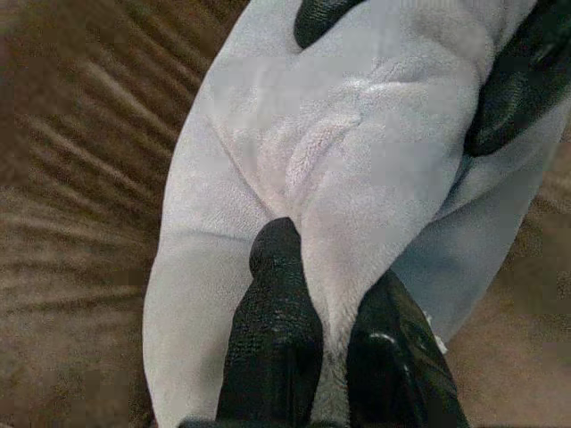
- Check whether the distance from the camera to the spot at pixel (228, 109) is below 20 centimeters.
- Yes
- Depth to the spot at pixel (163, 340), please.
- 10.1 centimeters
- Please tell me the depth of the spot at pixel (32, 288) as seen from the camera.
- 45.2 centimeters
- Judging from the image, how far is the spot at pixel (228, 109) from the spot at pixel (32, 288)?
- 47.0 centimeters
